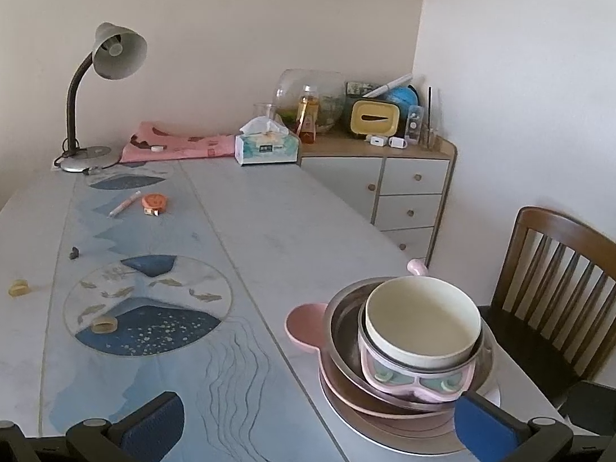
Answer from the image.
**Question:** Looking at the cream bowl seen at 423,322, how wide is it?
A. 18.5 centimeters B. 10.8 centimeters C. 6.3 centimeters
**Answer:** B. 10.8 centimeters

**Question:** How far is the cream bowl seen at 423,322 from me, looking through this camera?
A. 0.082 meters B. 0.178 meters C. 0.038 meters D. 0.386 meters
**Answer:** D. 0.386 meters

